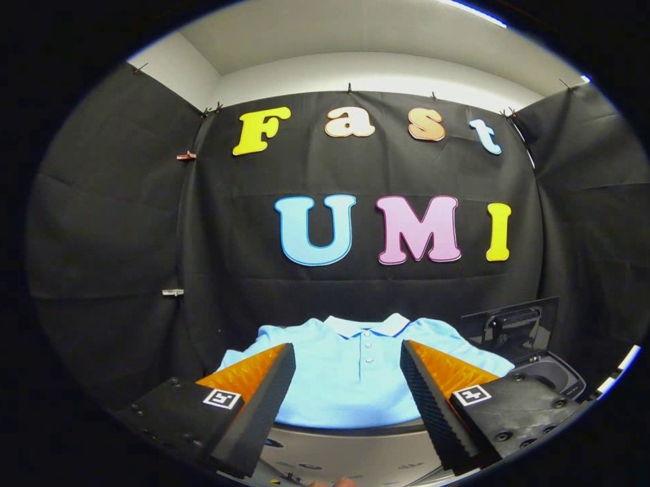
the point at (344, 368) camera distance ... 0.24 m
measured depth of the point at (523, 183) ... 0.81 m
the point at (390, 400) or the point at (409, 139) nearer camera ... the point at (390, 400)
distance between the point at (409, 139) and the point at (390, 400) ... 1.11 m
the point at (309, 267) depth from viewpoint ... 0.90 m
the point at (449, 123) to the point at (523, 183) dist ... 0.57 m
